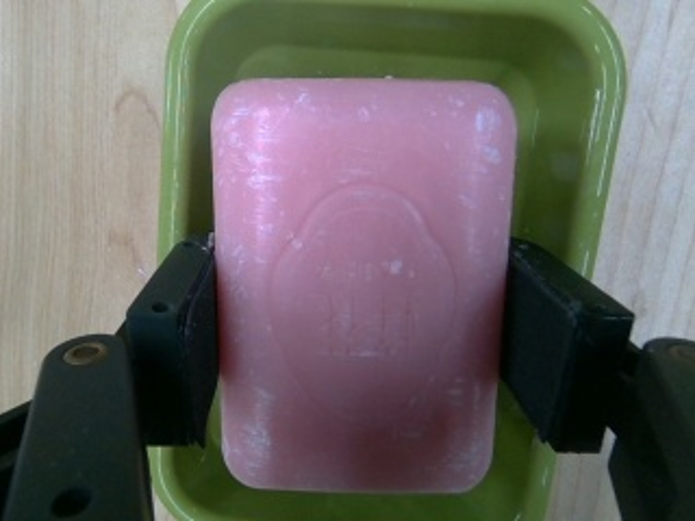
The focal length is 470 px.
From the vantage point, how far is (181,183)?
0.322 feet

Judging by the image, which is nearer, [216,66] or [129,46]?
[216,66]

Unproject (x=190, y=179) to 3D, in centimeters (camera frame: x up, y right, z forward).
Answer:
(1.8, -3.4, 9.9)

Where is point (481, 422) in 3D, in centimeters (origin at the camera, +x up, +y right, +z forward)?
(-2.9, 2.3, 8.6)

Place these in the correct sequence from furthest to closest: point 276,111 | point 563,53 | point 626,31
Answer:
1. point 626,31
2. point 563,53
3. point 276,111

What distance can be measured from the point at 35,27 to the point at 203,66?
0.232 ft

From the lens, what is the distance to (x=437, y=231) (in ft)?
0.252

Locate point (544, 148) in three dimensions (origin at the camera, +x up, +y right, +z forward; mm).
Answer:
(25, 43, 108)

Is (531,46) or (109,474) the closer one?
(109,474)

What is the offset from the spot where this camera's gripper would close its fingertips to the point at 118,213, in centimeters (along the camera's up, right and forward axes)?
(1.6, -6.8, 2.2)

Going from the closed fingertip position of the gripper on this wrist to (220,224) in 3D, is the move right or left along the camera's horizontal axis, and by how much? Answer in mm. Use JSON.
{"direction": "left", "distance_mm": 22}

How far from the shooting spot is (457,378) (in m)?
0.083

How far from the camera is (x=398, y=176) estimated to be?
74mm

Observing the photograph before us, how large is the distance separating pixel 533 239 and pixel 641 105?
0.051 meters

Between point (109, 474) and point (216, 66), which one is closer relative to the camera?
point (109, 474)

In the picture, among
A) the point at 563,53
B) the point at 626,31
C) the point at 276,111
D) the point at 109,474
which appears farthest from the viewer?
the point at 626,31

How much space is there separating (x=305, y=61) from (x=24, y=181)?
0.093 meters

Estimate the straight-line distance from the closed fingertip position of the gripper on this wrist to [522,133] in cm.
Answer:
5.1

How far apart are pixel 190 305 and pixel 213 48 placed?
0.057 meters

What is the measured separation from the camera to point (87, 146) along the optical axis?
13.1 centimetres

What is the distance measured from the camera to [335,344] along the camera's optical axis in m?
0.080

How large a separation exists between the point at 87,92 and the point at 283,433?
0.111 m

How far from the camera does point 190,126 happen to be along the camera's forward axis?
9.7cm

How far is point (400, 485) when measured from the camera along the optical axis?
88 mm

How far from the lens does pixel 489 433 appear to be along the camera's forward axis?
88 millimetres

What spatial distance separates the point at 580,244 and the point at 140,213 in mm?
114

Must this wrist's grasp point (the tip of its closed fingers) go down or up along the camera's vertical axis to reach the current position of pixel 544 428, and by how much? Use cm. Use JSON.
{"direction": "down", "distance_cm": 2.5}
